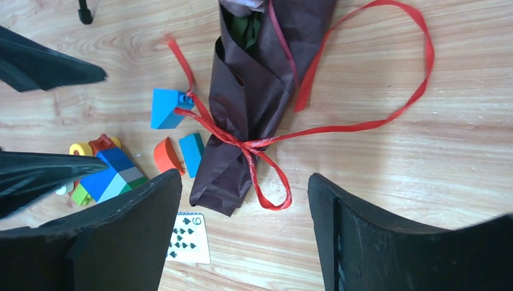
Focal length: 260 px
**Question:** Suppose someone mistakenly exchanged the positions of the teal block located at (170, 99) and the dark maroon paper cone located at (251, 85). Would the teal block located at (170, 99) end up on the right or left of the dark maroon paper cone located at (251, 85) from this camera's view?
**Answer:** right

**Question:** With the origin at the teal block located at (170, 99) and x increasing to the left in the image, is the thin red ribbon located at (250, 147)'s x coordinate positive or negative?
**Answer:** negative

